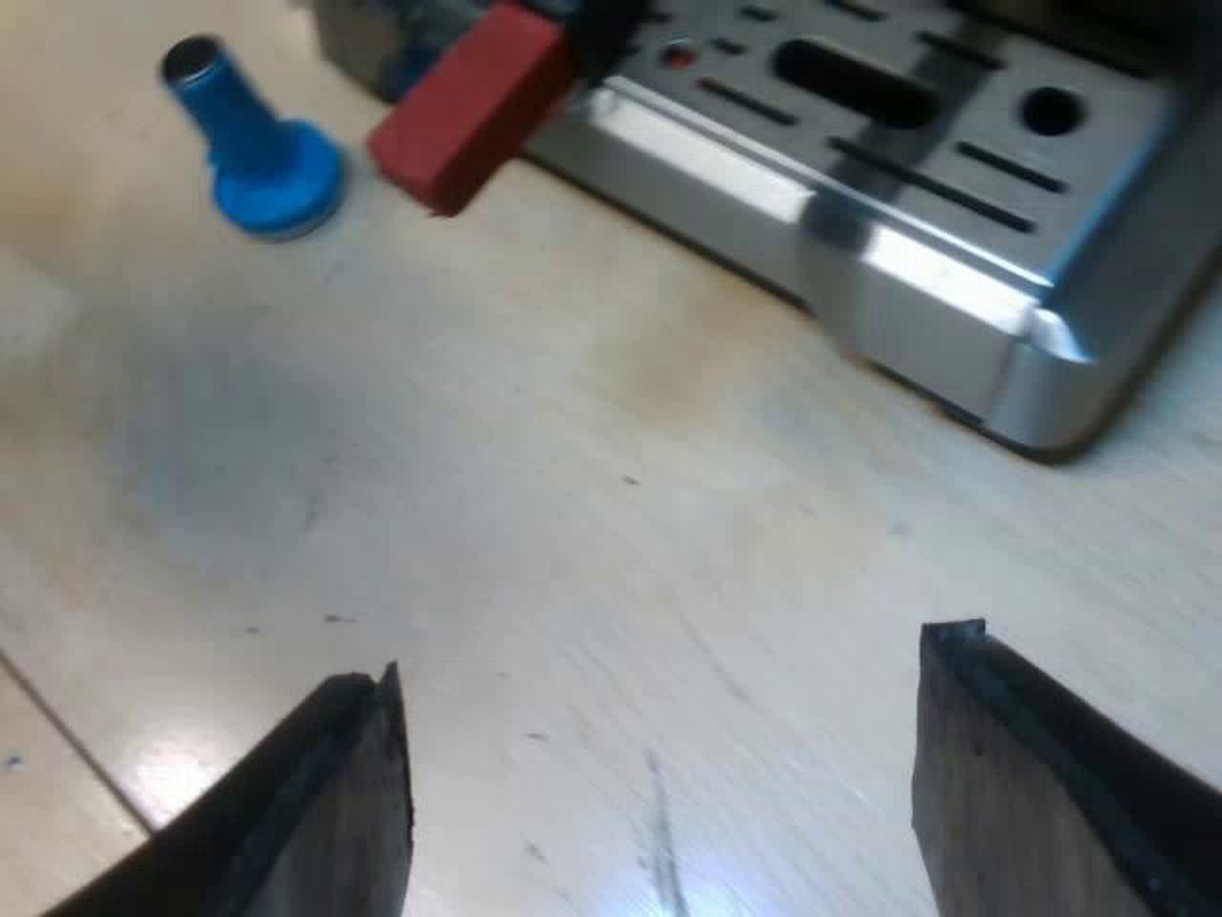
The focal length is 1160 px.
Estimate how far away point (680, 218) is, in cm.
38.8
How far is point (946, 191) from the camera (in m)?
0.33
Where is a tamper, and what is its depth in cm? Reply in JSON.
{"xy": [258, 144], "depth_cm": 42.1}
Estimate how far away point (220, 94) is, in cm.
39.8
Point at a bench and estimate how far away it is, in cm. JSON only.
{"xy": [573, 497], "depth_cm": 37.8}
